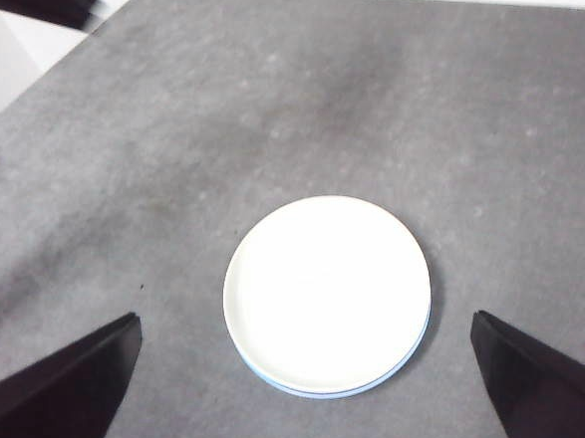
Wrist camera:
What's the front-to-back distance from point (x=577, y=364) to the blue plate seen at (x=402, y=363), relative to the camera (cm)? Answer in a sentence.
The depth gap between point (x=577, y=364) and the farther blue plate seen at (x=402, y=363) is 30.6 cm.
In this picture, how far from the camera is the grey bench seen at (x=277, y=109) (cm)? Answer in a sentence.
In camera coordinates, the grey bench seen at (x=277, y=109) has a depth of 65.1 cm.
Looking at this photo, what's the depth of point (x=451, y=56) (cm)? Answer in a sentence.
From where the picture was taken, point (x=451, y=56) is about 64.2 cm away.
